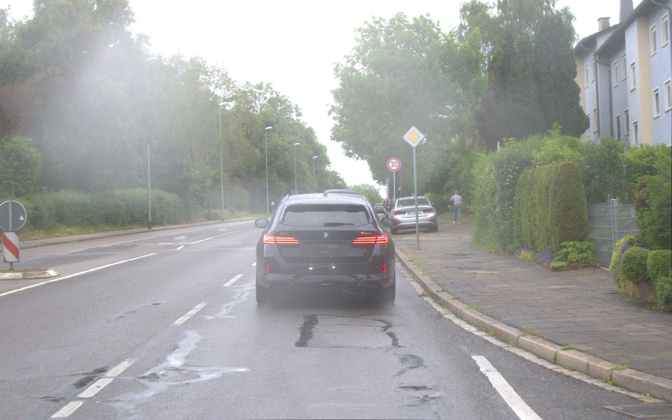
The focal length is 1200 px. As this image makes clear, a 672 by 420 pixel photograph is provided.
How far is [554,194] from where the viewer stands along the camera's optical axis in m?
22.1

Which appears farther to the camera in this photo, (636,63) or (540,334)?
(636,63)

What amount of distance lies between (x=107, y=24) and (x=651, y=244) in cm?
5603

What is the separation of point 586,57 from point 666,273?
54.5 meters

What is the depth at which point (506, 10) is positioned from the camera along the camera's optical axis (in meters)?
79.7

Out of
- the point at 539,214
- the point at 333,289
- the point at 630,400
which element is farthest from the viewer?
the point at 539,214

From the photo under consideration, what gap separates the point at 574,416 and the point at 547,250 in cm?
1558

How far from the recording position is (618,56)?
61.5 m

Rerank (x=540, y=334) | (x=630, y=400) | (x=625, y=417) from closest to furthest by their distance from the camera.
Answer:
(x=625, y=417)
(x=630, y=400)
(x=540, y=334)

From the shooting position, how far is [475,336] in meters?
12.8

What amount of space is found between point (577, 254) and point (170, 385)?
12.3 metres

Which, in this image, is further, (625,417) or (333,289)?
(333,289)

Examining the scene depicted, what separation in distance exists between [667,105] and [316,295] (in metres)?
39.6

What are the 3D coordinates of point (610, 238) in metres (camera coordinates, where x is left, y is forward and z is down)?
(-4.76, 20.64, 0.56)

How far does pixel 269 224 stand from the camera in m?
15.1

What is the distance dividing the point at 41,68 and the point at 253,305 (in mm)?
53764

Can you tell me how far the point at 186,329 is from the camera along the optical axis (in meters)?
13.4

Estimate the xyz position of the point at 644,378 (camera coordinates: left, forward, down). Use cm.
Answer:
(-243, 938, 134)

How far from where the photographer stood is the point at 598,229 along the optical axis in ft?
69.0

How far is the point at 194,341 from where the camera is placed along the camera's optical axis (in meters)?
12.3

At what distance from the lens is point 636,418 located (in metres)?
8.30

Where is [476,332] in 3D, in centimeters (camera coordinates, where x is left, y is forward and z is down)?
(-159, 1333, 140)

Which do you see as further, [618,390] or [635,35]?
[635,35]
